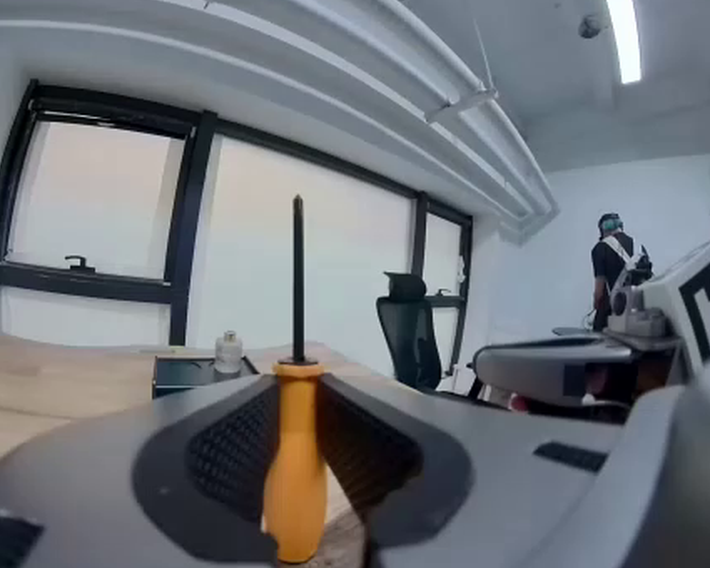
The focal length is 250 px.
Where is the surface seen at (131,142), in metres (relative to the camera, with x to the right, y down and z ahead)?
(-0.930, -0.604, 0.699)

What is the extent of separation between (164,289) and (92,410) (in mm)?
697

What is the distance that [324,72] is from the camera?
922 mm

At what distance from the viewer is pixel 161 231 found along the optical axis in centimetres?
86.4

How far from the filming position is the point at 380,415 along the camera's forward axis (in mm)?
81

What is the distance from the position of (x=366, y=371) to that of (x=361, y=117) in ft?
3.90

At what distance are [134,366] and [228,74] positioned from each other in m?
1.09

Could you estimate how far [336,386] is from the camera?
10.3 cm

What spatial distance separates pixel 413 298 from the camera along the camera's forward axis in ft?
4.78

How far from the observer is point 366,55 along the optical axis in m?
0.81

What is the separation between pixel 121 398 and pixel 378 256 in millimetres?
1616

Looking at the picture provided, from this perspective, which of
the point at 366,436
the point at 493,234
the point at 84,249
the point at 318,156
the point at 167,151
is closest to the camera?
the point at 366,436

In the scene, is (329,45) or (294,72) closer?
(329,45)

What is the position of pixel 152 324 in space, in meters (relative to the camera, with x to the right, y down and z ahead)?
(-0.861, 0.205, 0.873)

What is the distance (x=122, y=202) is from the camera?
729 mm

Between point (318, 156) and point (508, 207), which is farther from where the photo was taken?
point (508, 207)

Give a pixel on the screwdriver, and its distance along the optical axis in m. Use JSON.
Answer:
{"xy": [294, 471], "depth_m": 0.102}

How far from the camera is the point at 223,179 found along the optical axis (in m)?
1.03
